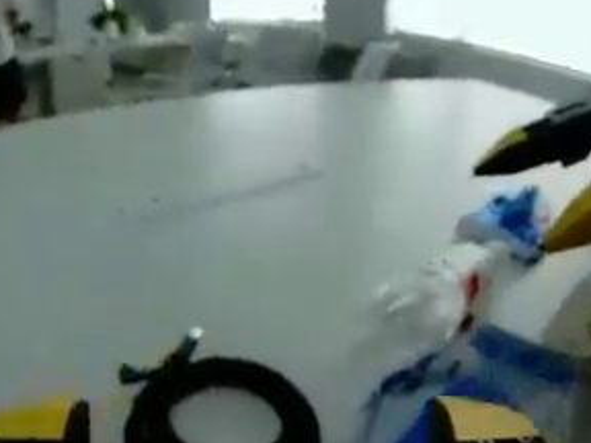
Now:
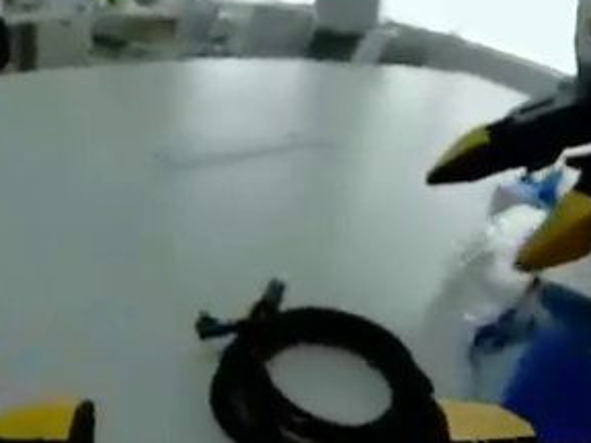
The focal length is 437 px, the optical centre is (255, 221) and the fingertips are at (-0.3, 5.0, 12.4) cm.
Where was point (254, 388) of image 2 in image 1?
[156, 430]
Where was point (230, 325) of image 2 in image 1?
[145, 373]
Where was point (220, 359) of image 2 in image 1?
[133, 404]
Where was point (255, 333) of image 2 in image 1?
[164, 381]
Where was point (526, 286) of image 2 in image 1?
[456, 327]
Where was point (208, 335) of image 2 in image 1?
[129, 381]
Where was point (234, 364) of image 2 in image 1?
[144, 408]
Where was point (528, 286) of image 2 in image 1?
[458, 327]
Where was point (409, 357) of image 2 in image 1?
[304, 403]
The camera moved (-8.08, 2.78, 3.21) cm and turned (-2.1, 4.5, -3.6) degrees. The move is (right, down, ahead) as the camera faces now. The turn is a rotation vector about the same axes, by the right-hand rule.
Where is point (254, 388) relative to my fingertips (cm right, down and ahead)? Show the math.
Same point in image 1: (156, 430)
Lens distortion: too large to triangulate
Depth ≈ 18.8 cm
Right of the camera ≈ -0.1 cm
Down from the camera ≈ 7.6 cm
From the fingertips = (right, down, depth) - fingertips = (-0.1, 7.6, 18.8) - (-0.3, 5.0, 12.4) = (0.2, 2.6, 6.4) cm
Between the fingers? no
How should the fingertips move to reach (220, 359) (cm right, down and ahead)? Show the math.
Same point in image 1: (133, 404)
Lens distortion: too large to triangulate
Depth ≈ 20.3 cm
Right of the camera ≈ -1.7 cm
Down from the camera ≈ 6.7 cm
From the fingertips = (right, down, depth) - fingertips = (-1.7, 6.7, 20.3) - (-0.3, 5.0, 12.4) = (-1.4, 1.7, 7.9) cm
Between the fingers? no
